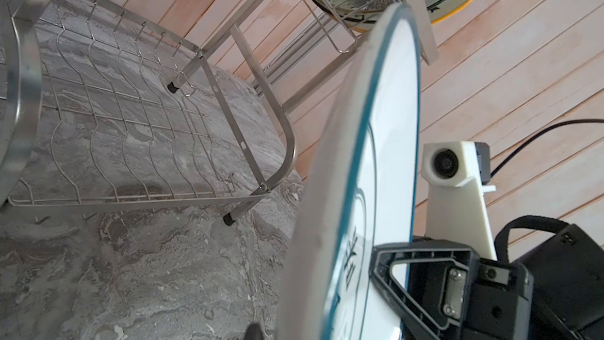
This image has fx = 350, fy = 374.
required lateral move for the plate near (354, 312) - right
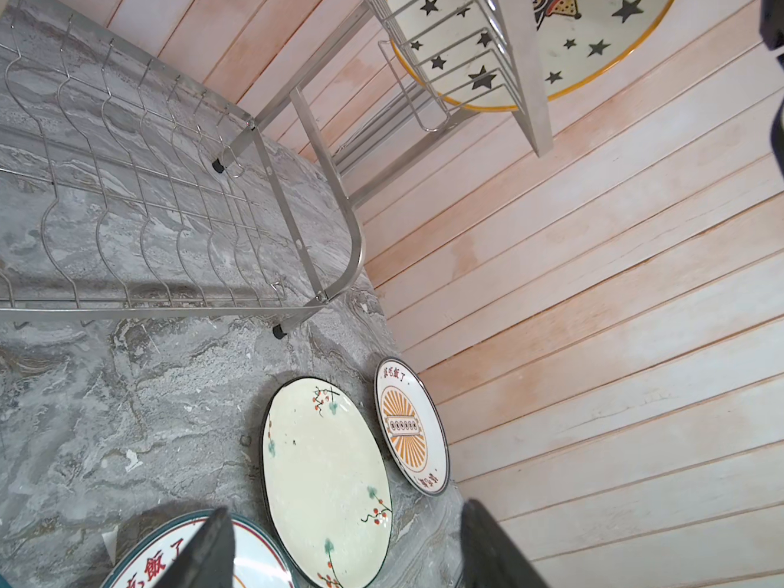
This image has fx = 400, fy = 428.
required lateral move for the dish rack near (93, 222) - left
